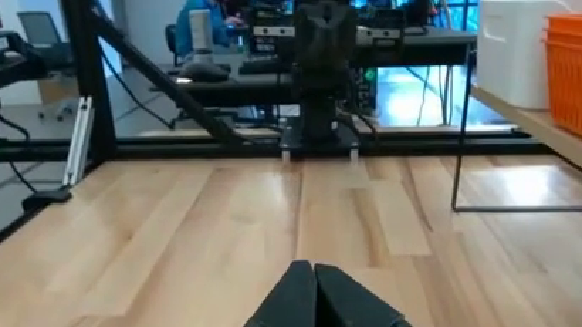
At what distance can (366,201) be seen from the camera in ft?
1.908

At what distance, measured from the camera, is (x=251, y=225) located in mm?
526

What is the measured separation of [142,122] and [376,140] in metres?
0.479

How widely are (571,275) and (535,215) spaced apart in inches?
4.92

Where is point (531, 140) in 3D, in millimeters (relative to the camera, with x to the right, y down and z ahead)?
(378, -36, 743)

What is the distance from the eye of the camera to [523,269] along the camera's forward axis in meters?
0.425

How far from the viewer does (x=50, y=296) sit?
0.400 meters

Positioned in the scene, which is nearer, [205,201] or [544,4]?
[544,4]

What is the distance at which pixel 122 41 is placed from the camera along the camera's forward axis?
28.43 inches

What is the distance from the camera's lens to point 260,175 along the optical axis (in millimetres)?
677

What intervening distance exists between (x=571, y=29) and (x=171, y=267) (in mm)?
374

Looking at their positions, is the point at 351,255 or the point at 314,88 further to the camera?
the point at 314,88

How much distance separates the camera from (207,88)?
106.2 cm

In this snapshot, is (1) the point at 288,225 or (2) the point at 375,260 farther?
(1) the point at 288,225

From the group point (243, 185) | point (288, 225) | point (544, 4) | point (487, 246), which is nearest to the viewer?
point (544, 4)

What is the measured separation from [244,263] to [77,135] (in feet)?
1.347

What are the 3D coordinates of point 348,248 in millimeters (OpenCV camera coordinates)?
(58, 87, 471)

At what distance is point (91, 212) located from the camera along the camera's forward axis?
574mm

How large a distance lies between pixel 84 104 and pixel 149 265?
1.272 ft

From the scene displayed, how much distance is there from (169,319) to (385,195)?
327 millimetres

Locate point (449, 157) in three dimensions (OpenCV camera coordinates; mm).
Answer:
(244, -9, 724)

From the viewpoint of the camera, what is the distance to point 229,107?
1.078m

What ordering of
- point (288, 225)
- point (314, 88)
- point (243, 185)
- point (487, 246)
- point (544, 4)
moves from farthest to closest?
point (314, 88), point (243, 185), point (288, 225), point (487, 246), point (544, 4)
